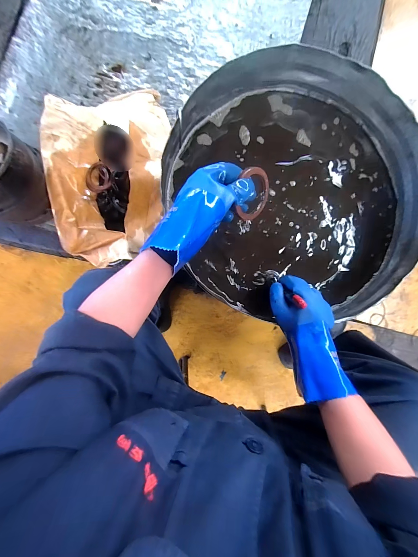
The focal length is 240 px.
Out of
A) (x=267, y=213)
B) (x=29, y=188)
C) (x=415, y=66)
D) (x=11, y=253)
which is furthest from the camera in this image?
(x=415, y=66)

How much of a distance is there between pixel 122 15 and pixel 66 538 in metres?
1.384

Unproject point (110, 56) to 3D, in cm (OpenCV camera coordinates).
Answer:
(-36.9, -83.4, 89.3)

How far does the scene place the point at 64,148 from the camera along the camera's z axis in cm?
72.4

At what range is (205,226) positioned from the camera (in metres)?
0.331

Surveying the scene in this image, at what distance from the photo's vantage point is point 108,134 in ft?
2.419

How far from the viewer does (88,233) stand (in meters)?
0.728

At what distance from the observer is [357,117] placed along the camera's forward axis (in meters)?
0.581

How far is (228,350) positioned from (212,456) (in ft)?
1.974

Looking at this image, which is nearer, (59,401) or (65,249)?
(59,401)

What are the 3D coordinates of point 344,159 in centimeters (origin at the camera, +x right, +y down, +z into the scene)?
(33.2, -29.2, 58.3)

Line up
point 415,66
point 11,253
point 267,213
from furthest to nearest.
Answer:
1. point 415,66
2. point 11,253
3. point 267,213

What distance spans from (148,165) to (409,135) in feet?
2.162

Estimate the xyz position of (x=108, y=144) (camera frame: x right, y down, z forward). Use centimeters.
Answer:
(-32.0, -42.5, 75.4)

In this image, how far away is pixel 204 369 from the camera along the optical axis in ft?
2.736

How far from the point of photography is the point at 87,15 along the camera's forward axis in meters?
0.873

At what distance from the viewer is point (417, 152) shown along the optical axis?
0.513 m

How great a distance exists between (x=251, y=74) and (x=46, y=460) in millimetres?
733

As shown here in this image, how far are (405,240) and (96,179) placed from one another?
0.863 metres

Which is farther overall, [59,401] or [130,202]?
[130,202]

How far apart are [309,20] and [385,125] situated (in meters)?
0.741

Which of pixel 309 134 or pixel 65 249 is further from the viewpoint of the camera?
pixel 65 249

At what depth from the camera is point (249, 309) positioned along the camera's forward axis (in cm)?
55.2
